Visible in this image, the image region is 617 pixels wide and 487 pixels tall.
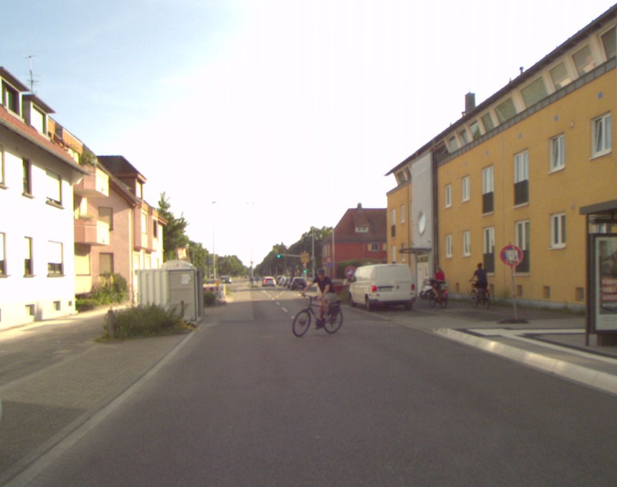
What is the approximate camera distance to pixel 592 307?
32.2 feet

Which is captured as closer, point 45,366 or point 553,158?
point 45,366

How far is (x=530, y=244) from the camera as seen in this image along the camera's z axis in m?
21.2

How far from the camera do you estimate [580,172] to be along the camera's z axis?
59.5ft

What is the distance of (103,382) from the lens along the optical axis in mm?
8412

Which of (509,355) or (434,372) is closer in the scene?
(434,372)

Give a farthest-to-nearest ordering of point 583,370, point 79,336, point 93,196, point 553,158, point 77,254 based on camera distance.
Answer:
point 93,196 > point 77,254 > point 553,158 > point 79,336 > point 583,370

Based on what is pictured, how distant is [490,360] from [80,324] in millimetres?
13735

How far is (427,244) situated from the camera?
3178 cm

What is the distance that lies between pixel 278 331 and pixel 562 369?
8.76m

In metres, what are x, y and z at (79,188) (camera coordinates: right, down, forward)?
(-11.68, -2.73, 26.56)

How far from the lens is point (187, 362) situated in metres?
10.3

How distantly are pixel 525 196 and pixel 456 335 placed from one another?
1107 centimetres

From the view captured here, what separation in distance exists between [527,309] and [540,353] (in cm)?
1136

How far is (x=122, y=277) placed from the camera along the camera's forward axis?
30734mm

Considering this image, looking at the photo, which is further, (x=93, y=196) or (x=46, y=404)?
(x=93, y=196)

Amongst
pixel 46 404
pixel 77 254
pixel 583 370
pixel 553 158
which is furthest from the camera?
pixel 77 254

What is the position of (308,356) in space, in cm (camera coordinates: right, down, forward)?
(0, 231, 1055)

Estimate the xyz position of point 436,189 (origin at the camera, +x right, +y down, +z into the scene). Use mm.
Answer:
(7421, -3029, 31298)

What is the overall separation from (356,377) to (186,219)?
44.3 meters

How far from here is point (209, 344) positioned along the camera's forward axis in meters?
12.9

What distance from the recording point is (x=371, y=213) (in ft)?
235

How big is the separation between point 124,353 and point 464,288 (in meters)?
20.0
